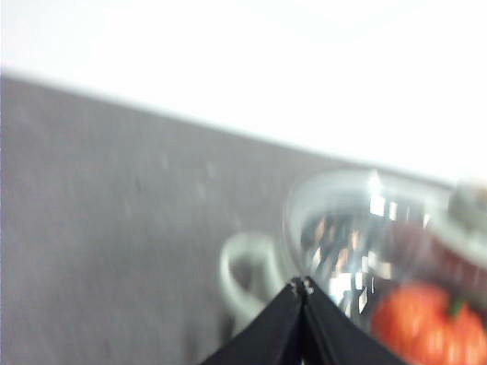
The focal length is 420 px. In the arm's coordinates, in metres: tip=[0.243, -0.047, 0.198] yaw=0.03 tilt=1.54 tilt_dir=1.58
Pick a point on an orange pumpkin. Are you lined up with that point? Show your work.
Orange pumpkin: at (433, 330)
Spot straight below the gripper: below the picture
Gap right in the picture ~ 0.116 m
Gap up in the picture ~ 0.111 m
Picture right, in the arm's axes = (cos(yaw), sin(yaw)) = (cos(0.03), sin(0.03)) = (1.000, 0.030)
Picture up, in the arm's axes = (-sin(yaw), cos(yaw)) = (-0.030, 1.000)
Move = gap right * picture right + gap up * picture up = 0.116 * (1.000, 0.030) + 0.111 * (-0.030, 1.000) = (0.113, 0.114) m
Target = tip + move = (0.243, -0.047) + (0.113, 0.114) = (0.356, 0.067) m
Distance to move = sqrt(0.113**2 + 0.114**2) = 0.161 m
Lined up (within 0.02 m)? 0.161 >= 0.02, so no
